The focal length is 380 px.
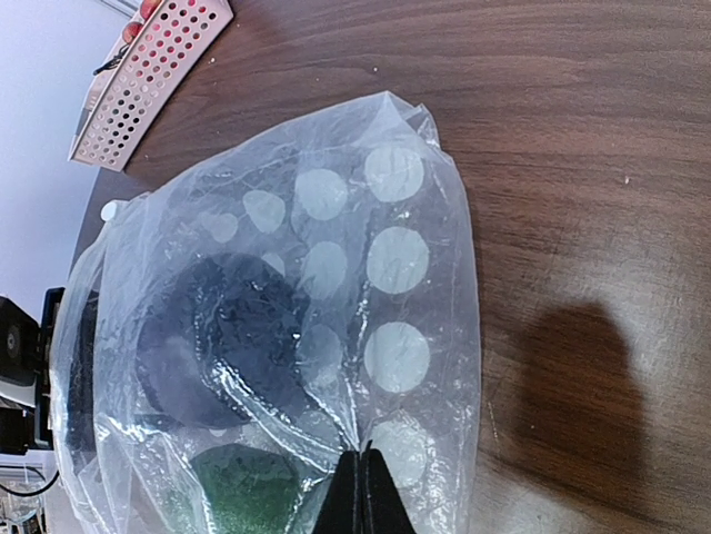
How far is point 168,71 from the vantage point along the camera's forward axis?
36.5 centimetres

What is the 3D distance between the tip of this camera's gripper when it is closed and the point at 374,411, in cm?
4.9

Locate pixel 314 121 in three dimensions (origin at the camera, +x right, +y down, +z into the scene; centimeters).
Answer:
(-2.7, -8.3, 20.7)

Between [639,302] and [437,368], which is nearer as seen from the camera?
[639,302]

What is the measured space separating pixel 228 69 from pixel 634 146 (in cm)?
34.1

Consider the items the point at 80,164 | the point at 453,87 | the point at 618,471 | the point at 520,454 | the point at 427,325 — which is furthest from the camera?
the point at 80,164

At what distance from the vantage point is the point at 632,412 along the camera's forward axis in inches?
3.78

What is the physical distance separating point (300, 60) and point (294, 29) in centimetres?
4.7

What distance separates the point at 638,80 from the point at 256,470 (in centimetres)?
22.5

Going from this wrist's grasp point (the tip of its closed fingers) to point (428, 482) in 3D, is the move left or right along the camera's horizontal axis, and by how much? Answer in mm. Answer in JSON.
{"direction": "right", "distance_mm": 24}

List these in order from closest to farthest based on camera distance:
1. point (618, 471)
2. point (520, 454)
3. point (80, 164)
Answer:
1. point (618, 471)
2. point (520, 454)
3. point (80, 164)

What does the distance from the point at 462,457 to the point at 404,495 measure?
2.8 centimetres

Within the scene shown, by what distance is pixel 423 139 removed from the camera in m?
0.164

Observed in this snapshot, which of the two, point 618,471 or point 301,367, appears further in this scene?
point 301,367

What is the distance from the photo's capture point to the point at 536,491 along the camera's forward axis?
0.352 ft

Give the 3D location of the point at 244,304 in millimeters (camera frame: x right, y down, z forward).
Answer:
(-54, 18, 169)

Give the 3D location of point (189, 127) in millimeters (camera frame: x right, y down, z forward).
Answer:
(-170, -136, 331)

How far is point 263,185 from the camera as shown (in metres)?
0.195

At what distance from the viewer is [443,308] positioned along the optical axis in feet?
0.464

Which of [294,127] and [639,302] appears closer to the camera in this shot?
[639,302]

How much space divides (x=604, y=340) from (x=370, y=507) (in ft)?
0.309

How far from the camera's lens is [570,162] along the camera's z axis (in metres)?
0.127

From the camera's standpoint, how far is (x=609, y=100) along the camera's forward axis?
0.120 meters

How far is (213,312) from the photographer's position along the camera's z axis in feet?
0.550

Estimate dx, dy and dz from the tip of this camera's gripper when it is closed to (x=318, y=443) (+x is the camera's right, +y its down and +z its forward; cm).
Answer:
(-1.9, 1.8, 4.9)

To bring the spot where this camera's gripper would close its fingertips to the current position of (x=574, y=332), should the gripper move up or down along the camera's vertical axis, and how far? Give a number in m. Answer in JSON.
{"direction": "up", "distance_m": 0.031}

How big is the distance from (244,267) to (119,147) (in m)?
0.382
